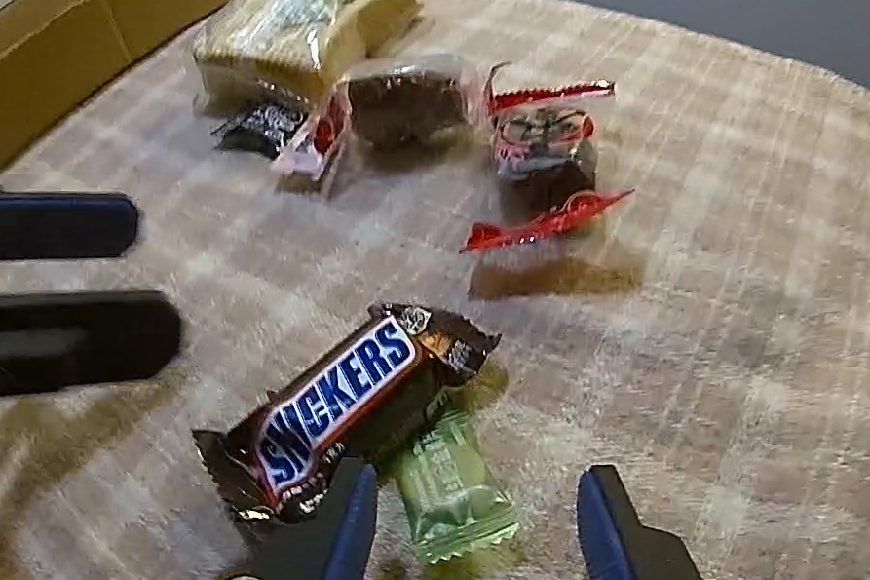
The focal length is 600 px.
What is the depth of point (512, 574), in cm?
13.4
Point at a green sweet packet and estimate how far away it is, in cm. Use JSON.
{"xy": [456, 501], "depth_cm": 13.6}
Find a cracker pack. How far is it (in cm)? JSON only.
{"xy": [311, 22], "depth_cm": 24.6}
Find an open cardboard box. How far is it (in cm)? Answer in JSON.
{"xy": [76, 33], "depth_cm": 27.5}
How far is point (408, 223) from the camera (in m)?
0.21
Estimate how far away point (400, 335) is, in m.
0.16
